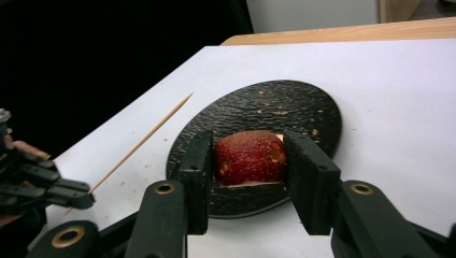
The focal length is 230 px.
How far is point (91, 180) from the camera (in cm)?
39.3
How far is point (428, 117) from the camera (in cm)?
21.2
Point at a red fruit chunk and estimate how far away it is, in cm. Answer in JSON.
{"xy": [248, 153], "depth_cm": 8.6}
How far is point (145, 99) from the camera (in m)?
0.568
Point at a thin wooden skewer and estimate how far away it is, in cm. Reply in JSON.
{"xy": [176, 109], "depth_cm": 44.8}
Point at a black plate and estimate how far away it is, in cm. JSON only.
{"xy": [274, 105], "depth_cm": 30.2}
